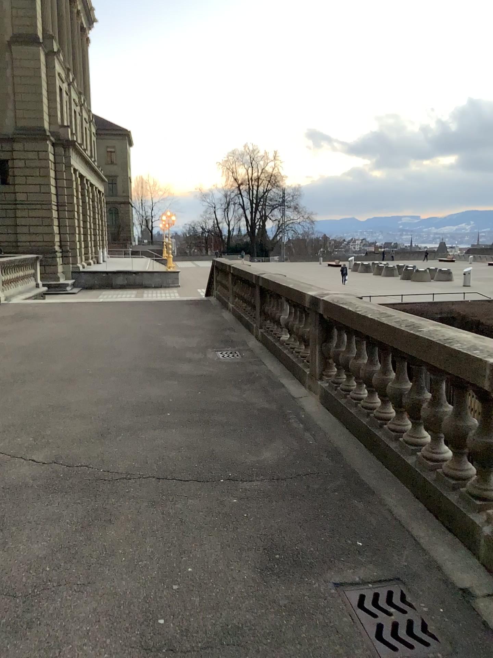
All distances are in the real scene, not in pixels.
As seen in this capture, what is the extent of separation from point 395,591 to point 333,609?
0.34 meters

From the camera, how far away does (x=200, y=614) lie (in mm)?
2377

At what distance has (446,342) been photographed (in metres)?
3.12

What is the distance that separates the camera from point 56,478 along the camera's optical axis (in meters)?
3.57

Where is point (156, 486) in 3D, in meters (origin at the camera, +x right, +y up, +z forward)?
(-0.57, -1.05, 3.52)

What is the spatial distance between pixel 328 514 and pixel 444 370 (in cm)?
110

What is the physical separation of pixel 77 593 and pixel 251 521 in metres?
1.04

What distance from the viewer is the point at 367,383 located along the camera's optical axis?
4.59 meters

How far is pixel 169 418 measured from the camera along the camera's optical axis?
15.7 ft

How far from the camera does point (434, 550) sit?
291cm

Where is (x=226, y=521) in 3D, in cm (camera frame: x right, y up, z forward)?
(-11, -114, 312)

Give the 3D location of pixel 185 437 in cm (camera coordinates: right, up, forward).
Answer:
(-49, -93, 440)

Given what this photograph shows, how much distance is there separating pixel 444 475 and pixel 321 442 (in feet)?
4.32

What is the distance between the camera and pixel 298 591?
8.44 ft

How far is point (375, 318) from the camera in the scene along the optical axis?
399 centimetres

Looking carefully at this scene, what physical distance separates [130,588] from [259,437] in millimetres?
2079

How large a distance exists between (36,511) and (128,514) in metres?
0.53

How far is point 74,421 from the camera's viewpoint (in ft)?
15.2
